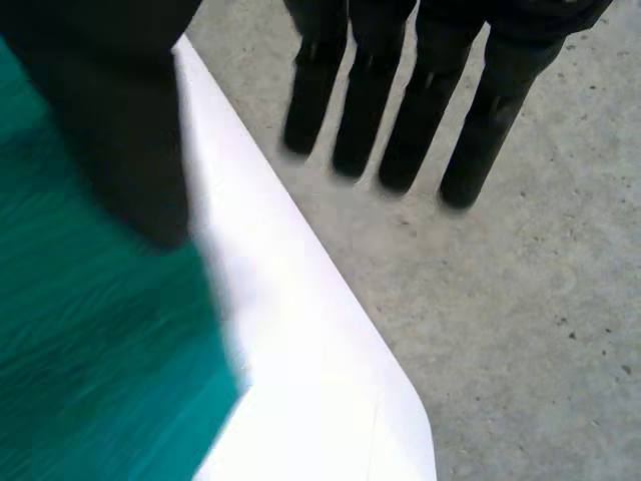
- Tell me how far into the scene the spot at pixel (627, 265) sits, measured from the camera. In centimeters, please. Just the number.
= 46.1
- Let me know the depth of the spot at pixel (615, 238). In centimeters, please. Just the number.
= 45.9
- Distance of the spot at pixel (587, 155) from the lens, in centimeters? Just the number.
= 45.2
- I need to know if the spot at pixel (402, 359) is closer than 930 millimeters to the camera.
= Yep.
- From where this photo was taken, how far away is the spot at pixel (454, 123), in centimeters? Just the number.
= 47.5
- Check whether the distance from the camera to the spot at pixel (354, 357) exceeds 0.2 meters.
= Yep.
